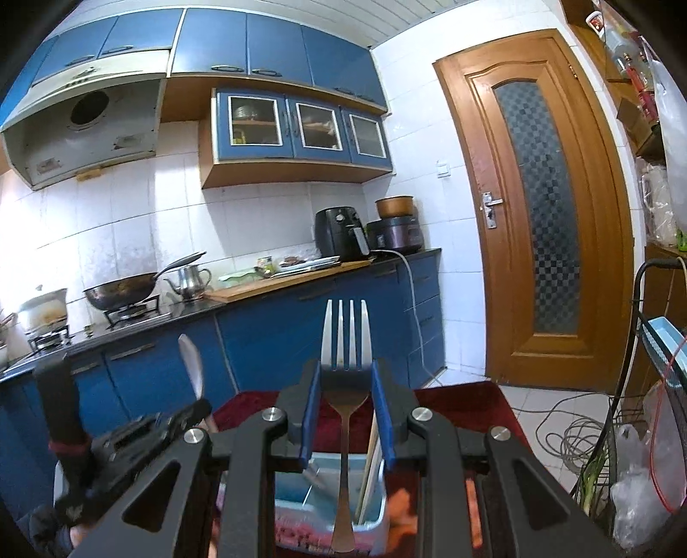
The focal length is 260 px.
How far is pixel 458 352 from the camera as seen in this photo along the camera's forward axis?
60.09 inches

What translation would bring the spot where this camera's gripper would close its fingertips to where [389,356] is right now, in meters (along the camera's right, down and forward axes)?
(0.216, 0.244, 1.101)

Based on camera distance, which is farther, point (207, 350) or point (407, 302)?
point (407, 302)

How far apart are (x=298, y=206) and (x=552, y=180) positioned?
4.463 feet

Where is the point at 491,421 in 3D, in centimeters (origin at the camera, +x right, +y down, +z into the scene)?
(22.5, 18.8, 32.4)

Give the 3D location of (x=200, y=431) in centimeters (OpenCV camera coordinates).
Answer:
(-4.5, 4.2, 6.6)

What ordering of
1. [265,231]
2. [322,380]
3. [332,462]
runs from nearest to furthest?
[322,380], [332,462], [265,231]

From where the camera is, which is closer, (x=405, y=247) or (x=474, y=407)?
(x=474, y=407)

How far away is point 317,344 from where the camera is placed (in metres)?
0.95

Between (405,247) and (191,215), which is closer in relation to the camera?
(191,215)

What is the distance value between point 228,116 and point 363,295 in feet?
3.25

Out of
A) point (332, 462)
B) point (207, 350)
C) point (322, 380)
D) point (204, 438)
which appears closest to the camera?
point (204, 438)

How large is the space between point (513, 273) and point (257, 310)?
1.14 meters

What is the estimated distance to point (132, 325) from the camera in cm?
56.4

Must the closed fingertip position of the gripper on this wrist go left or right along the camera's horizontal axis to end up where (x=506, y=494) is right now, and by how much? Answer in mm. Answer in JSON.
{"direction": "right", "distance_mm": 38}

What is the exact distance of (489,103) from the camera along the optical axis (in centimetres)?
88.4

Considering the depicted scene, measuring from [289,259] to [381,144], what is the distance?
0.97 meters

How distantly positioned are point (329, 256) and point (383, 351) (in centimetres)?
52.5

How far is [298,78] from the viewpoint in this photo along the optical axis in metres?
0.96

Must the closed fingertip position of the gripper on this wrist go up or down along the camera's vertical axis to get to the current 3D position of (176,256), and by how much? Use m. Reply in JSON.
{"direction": "up", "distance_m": 0.230}

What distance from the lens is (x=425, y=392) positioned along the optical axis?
451 mm

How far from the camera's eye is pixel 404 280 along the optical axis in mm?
1272

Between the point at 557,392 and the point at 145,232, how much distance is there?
2186mm

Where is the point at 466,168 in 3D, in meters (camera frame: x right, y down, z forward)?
(0.632, -0.668, 1.140)

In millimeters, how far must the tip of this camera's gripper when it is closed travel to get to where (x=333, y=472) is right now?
155

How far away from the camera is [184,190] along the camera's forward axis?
1.03 m

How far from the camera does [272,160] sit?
1008 mm
